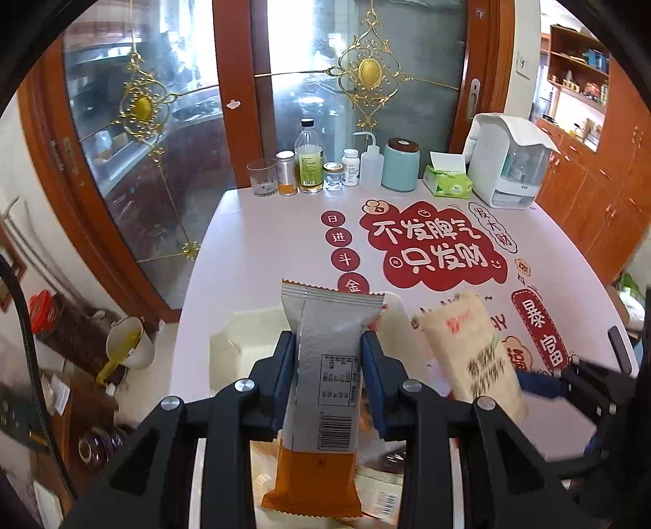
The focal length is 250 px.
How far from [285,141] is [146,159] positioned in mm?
448

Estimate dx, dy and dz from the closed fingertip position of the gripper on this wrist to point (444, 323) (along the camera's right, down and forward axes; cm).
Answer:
(7.6, -0.5, 1.3)

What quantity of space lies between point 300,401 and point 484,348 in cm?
12.3

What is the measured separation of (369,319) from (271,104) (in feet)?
2.119

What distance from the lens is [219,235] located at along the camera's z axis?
1.742 feet

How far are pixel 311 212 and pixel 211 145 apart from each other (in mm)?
375

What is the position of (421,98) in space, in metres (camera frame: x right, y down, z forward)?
(0.282, -0.515, 0.550)

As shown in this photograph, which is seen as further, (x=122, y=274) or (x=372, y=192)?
(x=122, y=274)

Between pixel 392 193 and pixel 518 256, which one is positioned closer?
pixel 518 256

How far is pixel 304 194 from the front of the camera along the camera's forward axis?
0.639 m

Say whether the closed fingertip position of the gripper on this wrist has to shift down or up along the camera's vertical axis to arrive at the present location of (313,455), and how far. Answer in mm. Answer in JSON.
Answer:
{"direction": "down", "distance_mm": 48}

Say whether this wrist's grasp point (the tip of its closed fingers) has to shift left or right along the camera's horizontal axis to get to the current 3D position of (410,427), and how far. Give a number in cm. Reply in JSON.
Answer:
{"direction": "right", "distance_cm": 2.8}

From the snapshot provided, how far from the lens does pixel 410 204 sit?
2.005 ft

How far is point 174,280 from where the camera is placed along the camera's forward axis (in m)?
0.989

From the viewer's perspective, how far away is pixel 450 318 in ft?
0.476

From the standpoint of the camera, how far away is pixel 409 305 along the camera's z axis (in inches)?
15.94

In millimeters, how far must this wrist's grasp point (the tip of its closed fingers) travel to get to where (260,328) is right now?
211

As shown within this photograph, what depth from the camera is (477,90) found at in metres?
0.504

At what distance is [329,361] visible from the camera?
0.360ft

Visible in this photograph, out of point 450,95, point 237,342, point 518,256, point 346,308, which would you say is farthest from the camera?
point 450,95

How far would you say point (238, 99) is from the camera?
0.486 m

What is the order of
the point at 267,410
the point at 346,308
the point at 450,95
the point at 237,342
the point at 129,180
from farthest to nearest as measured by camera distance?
the point at 129,180
the point at 450,95
the point at 237,342
the point at 346,308
the point at 267,410

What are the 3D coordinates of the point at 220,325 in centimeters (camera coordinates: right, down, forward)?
(-16.9, 8.1, 38.0)

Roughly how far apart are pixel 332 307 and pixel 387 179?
2.011 ft

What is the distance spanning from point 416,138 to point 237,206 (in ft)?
1.869

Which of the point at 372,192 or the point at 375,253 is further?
the point at 372,192

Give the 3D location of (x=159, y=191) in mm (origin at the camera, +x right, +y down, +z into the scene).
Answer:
(-548, -280, 669)
